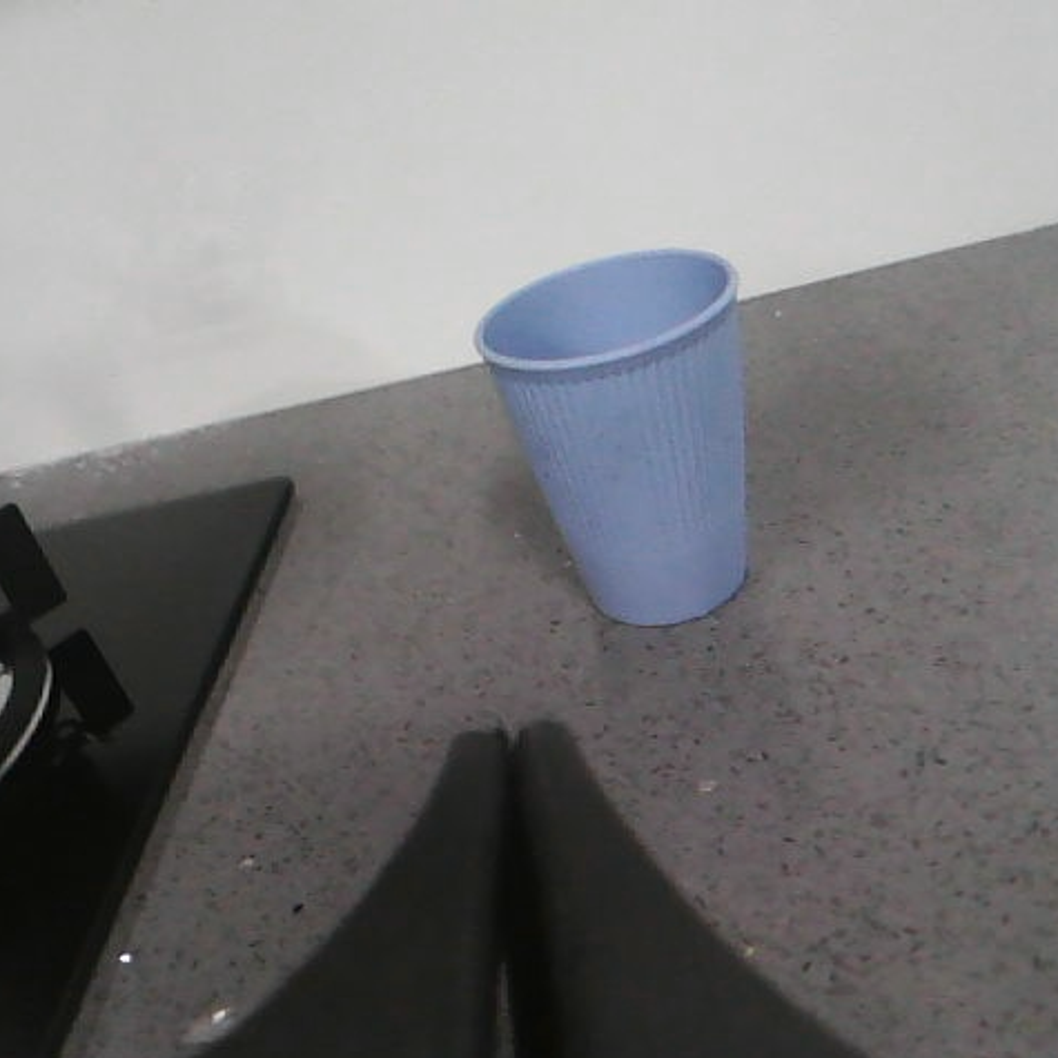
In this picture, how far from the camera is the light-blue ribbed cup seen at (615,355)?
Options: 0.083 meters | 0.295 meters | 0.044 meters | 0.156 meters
0.295 meters
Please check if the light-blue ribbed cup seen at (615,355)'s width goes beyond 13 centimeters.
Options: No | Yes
No
